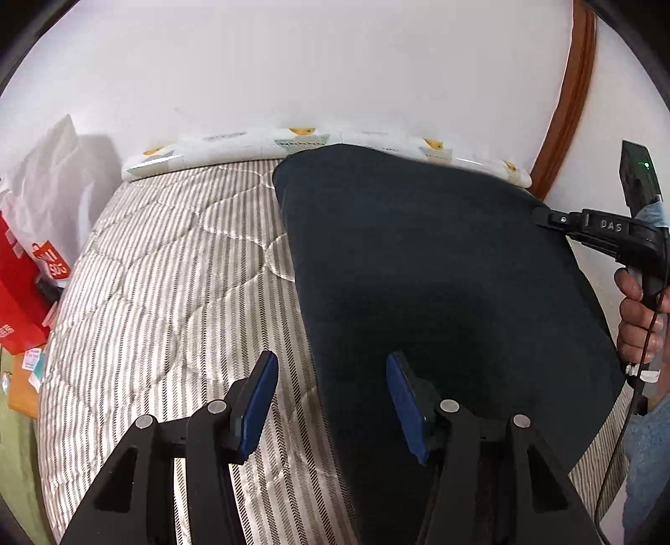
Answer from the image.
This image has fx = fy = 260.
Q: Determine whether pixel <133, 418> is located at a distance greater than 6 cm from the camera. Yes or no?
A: Yes
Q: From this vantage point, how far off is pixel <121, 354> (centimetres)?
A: 15.0
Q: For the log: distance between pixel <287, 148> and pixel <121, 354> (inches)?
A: 13.5
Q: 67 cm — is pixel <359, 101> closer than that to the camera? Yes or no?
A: Yes
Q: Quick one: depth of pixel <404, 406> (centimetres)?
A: 8.8
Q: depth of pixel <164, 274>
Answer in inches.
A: 8.0
